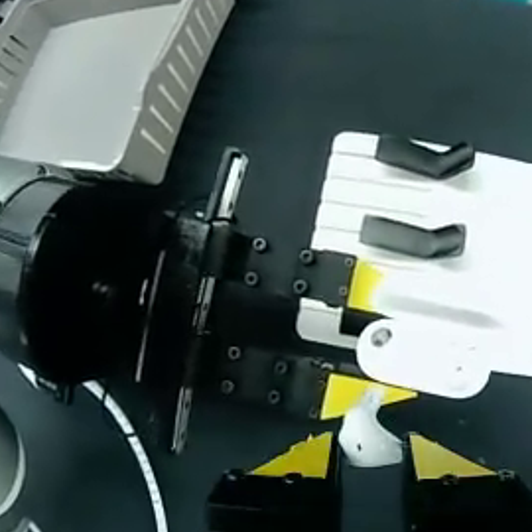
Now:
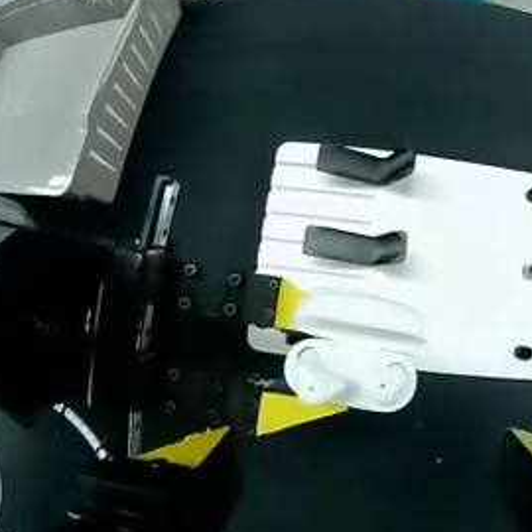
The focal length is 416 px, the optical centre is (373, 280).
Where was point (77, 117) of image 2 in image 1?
[130, 95]
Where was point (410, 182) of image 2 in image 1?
[467, 177]
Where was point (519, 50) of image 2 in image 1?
out of view
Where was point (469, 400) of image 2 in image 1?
[516, 400]
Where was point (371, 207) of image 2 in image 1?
[428, 201]
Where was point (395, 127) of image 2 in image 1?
[446, 123]
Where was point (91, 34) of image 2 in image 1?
[142, 18]
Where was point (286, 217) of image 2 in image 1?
[342, 206]
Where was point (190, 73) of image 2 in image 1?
[243, 60]
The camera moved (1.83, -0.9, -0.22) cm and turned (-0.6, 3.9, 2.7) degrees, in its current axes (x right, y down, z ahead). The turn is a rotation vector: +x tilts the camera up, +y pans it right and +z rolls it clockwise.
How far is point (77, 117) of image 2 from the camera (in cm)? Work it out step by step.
Match in image 1: (130, 95)
Lens distortion: too large to triangulate
Depth ≈ 32.0 cm
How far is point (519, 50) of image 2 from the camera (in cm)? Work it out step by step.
Match in image 1: out of view, so can't triangulate
Depth ≈ 32.7 cm
